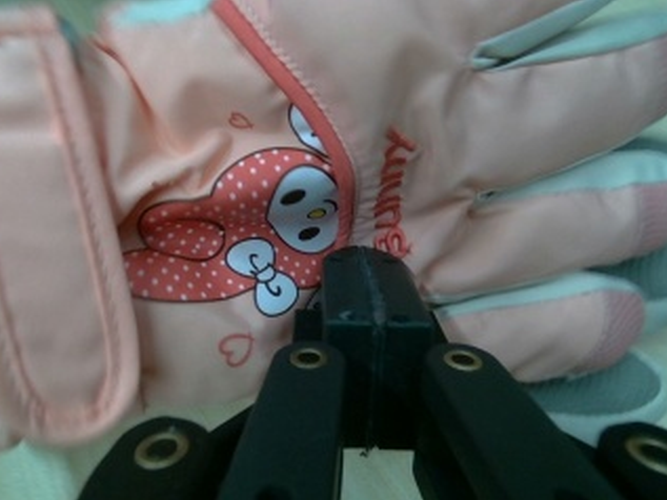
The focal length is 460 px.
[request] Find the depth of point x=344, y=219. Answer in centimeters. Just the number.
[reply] 9.0
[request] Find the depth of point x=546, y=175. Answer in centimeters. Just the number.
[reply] 9.9
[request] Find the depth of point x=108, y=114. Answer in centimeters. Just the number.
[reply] 7.5
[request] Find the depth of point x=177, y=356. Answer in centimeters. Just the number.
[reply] 8.4
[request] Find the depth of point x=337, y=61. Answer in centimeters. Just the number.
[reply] 7.9
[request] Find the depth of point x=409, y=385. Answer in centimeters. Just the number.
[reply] 7.6
